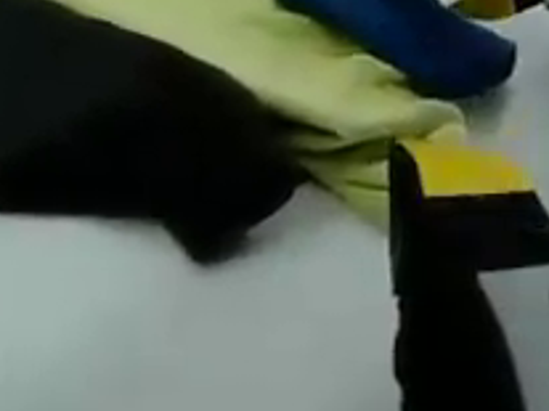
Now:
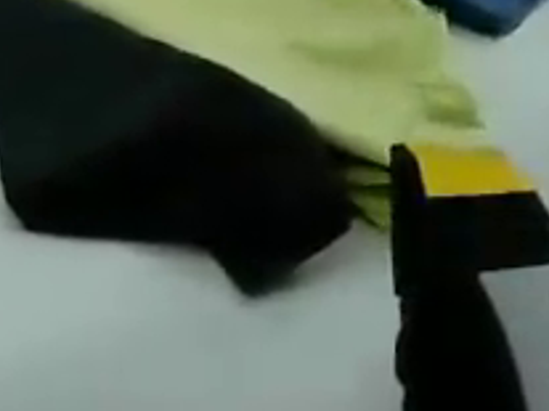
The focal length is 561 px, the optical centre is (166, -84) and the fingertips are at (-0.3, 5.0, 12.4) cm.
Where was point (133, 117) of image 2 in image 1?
[84, 97]
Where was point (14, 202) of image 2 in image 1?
out of view
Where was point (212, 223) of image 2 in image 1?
[163, 195]
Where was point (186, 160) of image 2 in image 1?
[132, 135]
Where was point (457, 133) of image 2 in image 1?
[411, 101]
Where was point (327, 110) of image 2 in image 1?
[274, 79]
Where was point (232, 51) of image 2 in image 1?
[177, 27]
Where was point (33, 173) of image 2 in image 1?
out of view
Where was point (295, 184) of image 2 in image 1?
[243, 154]
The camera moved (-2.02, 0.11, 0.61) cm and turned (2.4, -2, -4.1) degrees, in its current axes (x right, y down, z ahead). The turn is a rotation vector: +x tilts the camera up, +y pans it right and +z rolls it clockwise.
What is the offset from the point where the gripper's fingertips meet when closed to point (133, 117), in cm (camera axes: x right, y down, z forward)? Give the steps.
Same point in image 1: (84, 97)
Lens distortion: too large to triangulate
Depth by eye: about 20.7 cm
Right of the camera: about -1.3 cm
Down from the camera: about 7.8 cm
From the fingertips = (right, down, depth) - fingertips = (-1.3, 7.8, 20.7) - (-0.3, 5.0, 12.4) = (-1.0, 2.8, 8.3) cm
Between the fingers? no
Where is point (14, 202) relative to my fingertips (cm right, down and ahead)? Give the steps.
Same point in image 1: out of view, so can't triangulate
Depth by eye: about 18.4 cm
Right of the camera: about -5.7 cm
Down from the camera: about 10.7 cm
From the fingertips = (right, down, depth) - fingertips = (-5.7, 10.7, 18.4) - (-0.3, 5.0, 12.4) = (-5.4, 5.7, 6.0) cm
Between the fingers? no
